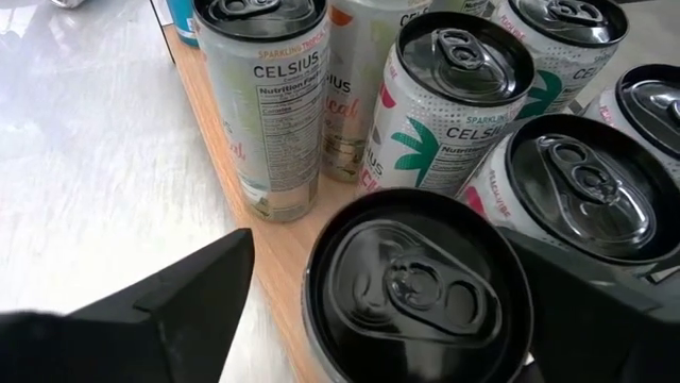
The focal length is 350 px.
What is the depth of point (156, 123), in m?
0.353
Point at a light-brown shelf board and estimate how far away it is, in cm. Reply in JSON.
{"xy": [284, 239], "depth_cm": 25.0}
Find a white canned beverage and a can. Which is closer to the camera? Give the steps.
White canned beverage: pixel (459, 68), depth ≈ 13.3 cm
Can: pixel (367, 21), depth ≈ 16.1 cm
Depths: 13.3 < 16.1
Answer: white canned beverage
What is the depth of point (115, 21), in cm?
43.1
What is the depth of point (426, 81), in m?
0.129
